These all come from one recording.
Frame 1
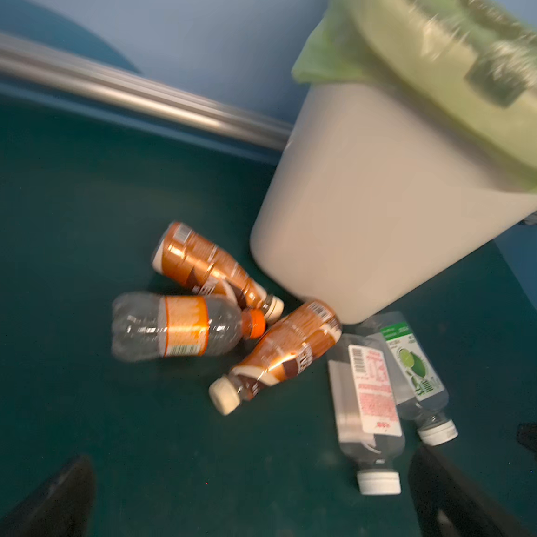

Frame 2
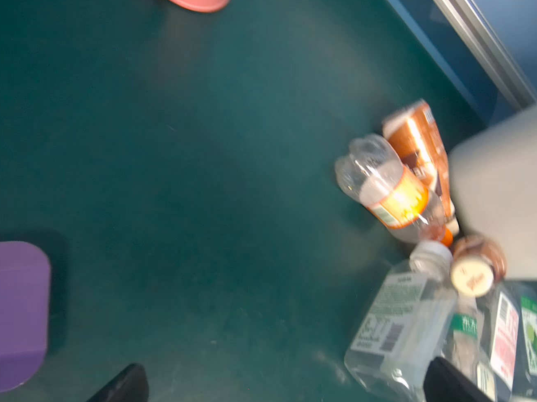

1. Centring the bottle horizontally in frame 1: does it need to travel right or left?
Right
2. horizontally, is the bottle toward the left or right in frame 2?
Right
